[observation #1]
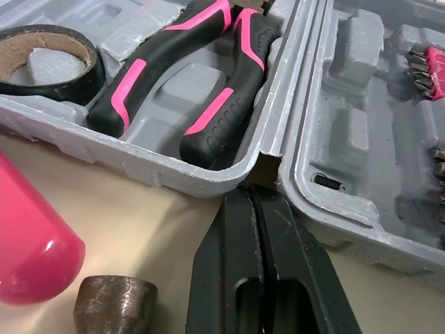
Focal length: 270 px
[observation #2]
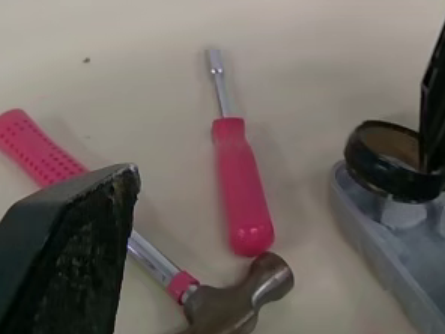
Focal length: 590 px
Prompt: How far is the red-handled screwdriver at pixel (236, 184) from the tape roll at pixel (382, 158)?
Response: The straight-line distance between the red-handled screwdriver at pixel (236, 184) and the tape roll at pixel (382, 158) is 2.8 inches.

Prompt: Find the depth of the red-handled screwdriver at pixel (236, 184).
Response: From the lens, the red-handled screwdriver at pixel (236, 184) is about 10.7 inches away.

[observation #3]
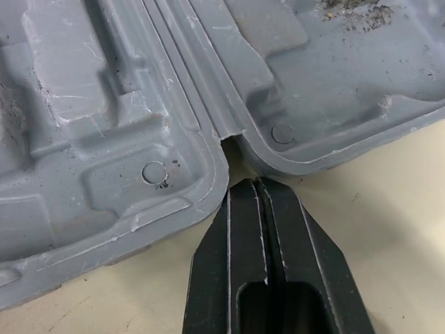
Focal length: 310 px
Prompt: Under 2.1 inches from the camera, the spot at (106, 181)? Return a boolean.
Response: False

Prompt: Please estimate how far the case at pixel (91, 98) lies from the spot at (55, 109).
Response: The real-world distance between the case at pixel (91, 98) and the spot at (55, 109) is approximately 0.4 inches.

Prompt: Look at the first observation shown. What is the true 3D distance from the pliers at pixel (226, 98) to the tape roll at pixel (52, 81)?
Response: The pliers at pixel (226, 98) and the tape roll at pixel (52, 81) are 2.6 inches apart.

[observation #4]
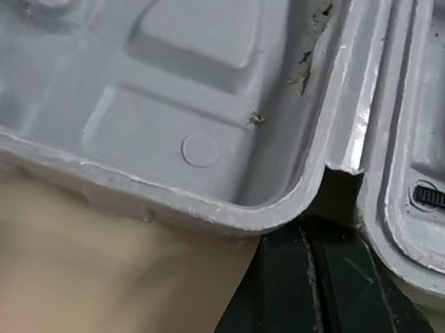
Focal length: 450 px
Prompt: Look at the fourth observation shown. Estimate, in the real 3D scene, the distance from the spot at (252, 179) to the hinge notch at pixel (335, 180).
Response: From the spot at (252, 179) to the hinge notch at pixel (335, 180) it is 0.8 inches.

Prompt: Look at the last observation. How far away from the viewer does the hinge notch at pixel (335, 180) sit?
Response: The distance between the lens and the hinge notch at pixel (335, 180) is 3.1 inches.

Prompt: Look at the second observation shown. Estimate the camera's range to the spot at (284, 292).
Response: The spot at (284, 292) has a depth from the camera of 9.6 inches.

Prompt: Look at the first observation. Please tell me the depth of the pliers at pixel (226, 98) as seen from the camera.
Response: From where the picture was taken, the pliers at pixel (226, 98) are about 4.0 inches away.

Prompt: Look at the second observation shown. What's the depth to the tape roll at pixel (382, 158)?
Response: Along the camera's viewing axis, the tape roll at pixel (382, 158) is 9.0 inches out.

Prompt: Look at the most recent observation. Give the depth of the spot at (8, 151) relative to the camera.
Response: The spot at (8, 151) is at a depth of 3.3 inches.

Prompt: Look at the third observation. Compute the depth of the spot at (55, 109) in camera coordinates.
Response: Along the camera's viewing axis, the spot at (55, 109) is 3.6 inches out.

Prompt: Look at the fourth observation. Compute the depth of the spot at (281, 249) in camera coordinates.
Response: The camera is separated from the spot at (281, 249) by 2.8 inches.

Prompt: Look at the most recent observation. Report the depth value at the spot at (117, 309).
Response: The camera is separated from the spot at (117, 309) by 3.5 inches.

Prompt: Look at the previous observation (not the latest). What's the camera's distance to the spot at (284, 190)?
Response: The spot at (284, 190) sits 3.1 inches from the camera.

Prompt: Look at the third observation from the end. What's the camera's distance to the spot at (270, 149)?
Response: The spot at (270, 149) is at a depth of 12.3 inches.

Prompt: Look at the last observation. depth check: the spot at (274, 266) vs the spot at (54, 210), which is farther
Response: Of the two, the spot at (274, 266) and the spot at (54, 210), the farther is the spot at (54, 210).

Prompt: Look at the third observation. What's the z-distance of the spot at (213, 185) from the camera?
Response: The distance between the lens and the spot at (213, 185) is 3.2 inches.

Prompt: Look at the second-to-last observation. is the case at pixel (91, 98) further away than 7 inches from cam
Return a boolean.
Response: False

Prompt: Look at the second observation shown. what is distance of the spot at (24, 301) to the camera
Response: The distance from the camera to the spot at (24, 301) comes out to 2.5 inches.

